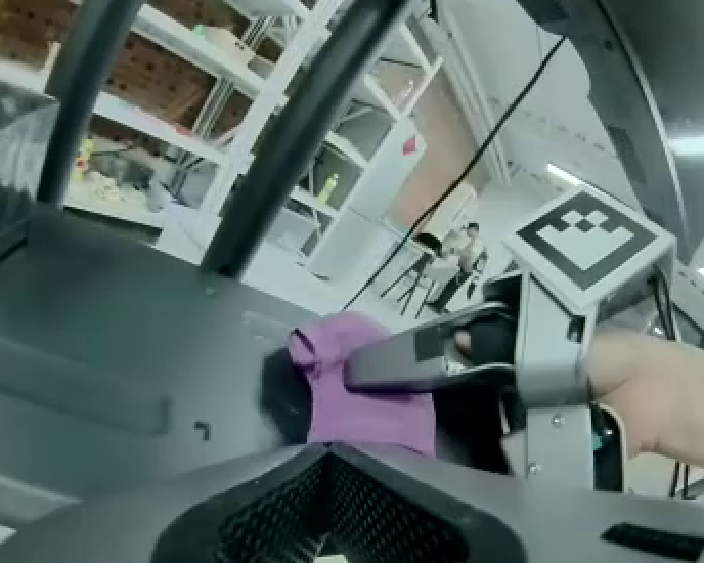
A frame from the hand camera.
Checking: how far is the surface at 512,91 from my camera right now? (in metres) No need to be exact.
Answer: 3.18 m
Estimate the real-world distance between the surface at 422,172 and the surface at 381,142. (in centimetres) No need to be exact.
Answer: 193 cm
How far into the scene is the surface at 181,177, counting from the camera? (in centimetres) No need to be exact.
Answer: 188 cm
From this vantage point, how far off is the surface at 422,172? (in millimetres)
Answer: 4011 mm
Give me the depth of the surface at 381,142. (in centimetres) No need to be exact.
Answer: 226 cm
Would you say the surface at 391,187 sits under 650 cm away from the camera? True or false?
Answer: true
